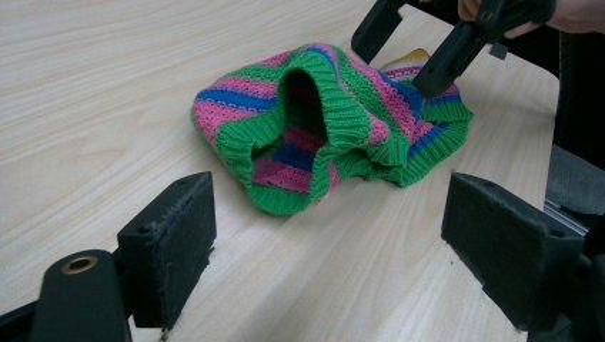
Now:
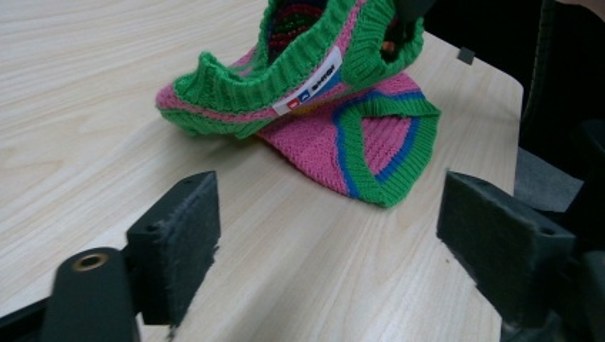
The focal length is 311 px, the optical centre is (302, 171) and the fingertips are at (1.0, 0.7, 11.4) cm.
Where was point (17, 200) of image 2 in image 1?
[91, 181]
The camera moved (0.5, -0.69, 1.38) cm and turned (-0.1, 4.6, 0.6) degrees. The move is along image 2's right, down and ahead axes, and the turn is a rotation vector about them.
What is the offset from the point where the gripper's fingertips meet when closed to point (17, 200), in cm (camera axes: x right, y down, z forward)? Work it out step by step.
Match in image 1: (91, 181)
Lens distortion: small
Without the rotation = (91, 181) rotated by (0.1, -4.6, -0.6) degrees = (52, 184)
Disparity in x = 52 - 17 = 35 px
Pixels from centre = 52 - 302 = -250 px
Depth = (focal length * move right - pixels from centre * move ahead) / disparity = (311 * 0.5 - (-250) * 1.38) / 35 = (155.5 - (-345)) / 35 = 500.5 / 35 = 14.3 cm
Right of the camera ~ -13.3 cm
Down from the camera ~ 1.3 cm
From the fingertips = (right, down, depth) - fingertips = (-13.3, 1.3, 14.3) - (1.0, 0.7, 11.4) = (-14.3, 0.6, 2.9) cm
Between the fingers? no
